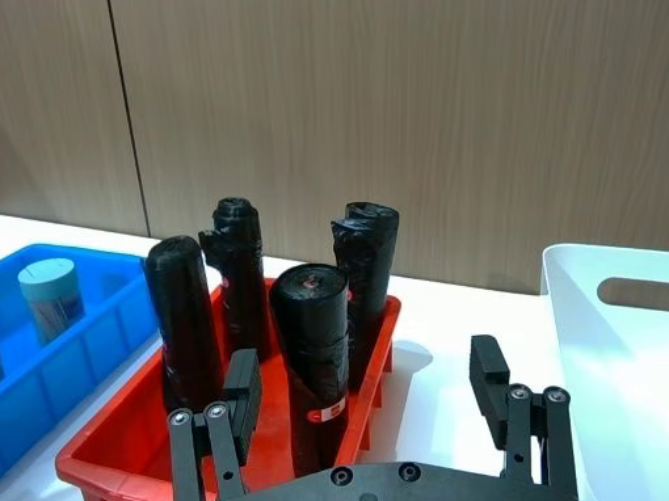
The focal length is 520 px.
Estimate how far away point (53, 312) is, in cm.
49.8
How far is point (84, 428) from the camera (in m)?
0.334
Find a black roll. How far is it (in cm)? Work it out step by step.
Location: (173, 266)
Endpoints: (161, 327), (211, 320)
Size in the image = √((211 − 161)² + (327 − 320)²) = 50 px
Actual size ≈ 3.6 cm
Depth = focal length × actual size / size in the image = 520 × 3.6 / 50 = 37.4 cm
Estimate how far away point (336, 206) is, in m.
0.656
